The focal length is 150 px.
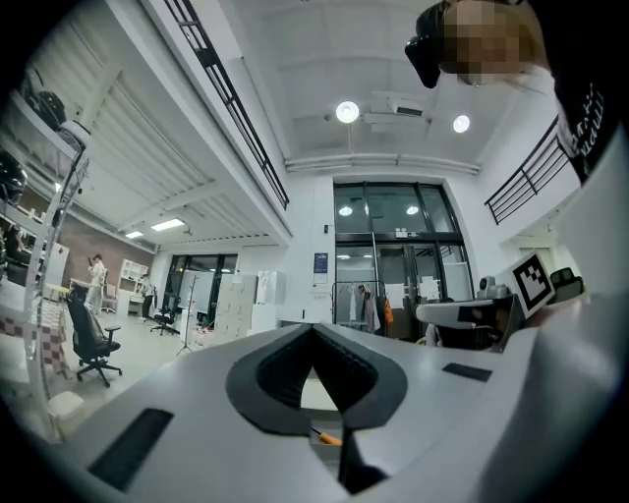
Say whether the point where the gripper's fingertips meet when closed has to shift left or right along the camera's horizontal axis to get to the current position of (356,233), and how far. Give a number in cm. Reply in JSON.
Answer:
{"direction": "right", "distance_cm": 108.9}

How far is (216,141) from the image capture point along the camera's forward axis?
1.127 metres

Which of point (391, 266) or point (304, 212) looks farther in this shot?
point (304, 212)

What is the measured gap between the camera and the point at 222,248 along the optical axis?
145.88 inches

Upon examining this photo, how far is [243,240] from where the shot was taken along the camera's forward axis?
358.3cm

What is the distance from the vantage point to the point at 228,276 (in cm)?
292.0

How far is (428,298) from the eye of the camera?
2692mm

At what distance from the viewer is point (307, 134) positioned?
11.836 ft

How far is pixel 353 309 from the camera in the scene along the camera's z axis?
2.528 meters

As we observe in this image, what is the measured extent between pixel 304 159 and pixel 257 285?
135.20 inches

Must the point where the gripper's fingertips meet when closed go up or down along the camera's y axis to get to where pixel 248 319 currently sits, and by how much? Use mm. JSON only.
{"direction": "down", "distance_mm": 1223}

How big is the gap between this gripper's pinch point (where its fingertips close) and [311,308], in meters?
2.920

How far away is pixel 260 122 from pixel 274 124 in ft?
1.620

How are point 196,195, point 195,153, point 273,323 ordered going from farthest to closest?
point 273,323, point 196,195, point 195,153

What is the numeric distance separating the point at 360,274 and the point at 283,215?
2.052m

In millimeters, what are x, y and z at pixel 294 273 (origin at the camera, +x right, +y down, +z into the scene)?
(-339, 459, 3127)

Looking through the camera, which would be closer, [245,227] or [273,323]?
[273,323]

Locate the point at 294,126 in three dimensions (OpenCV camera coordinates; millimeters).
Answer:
(-435, -3473, 3352)

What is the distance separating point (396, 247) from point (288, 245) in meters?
2.518

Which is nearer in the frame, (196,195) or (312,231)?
(196,195)

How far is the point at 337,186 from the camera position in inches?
163.85

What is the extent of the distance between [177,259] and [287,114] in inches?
228.16

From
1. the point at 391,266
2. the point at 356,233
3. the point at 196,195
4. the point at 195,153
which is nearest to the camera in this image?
the point at 195,153

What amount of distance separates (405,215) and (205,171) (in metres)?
4.377

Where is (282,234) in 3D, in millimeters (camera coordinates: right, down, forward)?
(-559, -361, 2952)

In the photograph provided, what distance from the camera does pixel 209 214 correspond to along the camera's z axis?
102.13 inches

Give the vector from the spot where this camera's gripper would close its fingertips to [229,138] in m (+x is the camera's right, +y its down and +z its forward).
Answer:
(-0.859, -1.262, 1.114)
